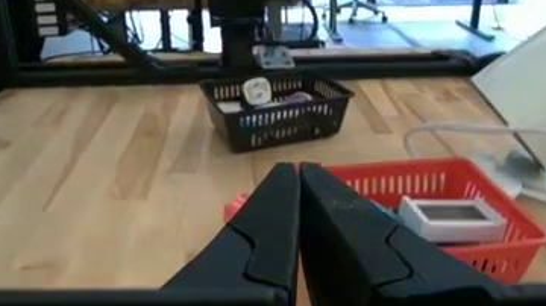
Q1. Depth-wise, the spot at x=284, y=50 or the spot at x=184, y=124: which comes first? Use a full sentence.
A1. Of the spot at x=284, y=50 and the spot at x=184, y=124, nearest the camera position is the spot at x=184, y=124.

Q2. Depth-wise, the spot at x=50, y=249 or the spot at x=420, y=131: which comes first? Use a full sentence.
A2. Of the spot at x=50, y=249 and the spot at x=420, y=131, nearest the camera position is the spot at x=50, y=249.

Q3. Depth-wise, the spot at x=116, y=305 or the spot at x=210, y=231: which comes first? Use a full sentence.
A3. Of the spot at x=116, y=305 and the spot at x=210, y=231, nearest the camera position is the spot at x=116, y=305.

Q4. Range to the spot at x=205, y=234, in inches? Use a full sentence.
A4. The spot at x=205, y=234 has a depth from the camera of 16.0 inches.

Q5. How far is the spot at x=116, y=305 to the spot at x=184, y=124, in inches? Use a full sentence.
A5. As the crow flies, the spot at x=116, y=305 to the spot at x=184, y=124 is 23.0 inches.

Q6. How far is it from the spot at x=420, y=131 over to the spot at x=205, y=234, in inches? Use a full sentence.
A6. The 3D distance between the spot at x=420, y=131 and the spot at x=205, y=234 comes to 11.9 inches.

